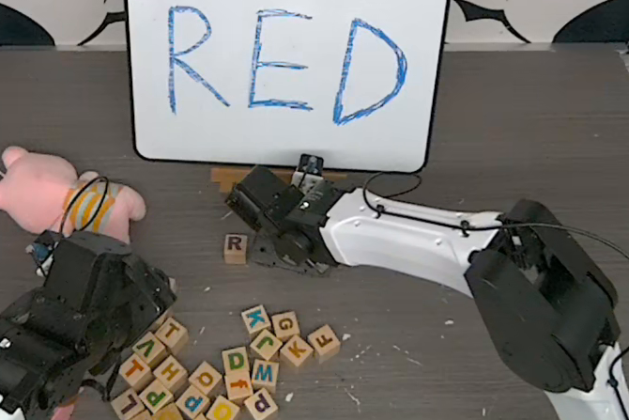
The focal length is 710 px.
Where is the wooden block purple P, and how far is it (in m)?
(260, 405), 0.830 m
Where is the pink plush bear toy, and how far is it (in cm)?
(36, 186), 95.7 cm
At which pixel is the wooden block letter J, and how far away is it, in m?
(265, 345), 0.877 m
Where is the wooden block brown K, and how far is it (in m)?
(297, 350), 0.872 m
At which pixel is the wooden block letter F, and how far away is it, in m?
(324, 340), 0.878 m
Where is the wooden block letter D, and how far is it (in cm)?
(237, 362), 86.2 cm
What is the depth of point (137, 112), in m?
0.991
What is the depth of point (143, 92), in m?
0.975
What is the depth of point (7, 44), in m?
1.260
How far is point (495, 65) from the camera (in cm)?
124.4
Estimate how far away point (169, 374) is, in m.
0.853
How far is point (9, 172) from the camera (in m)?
0.985
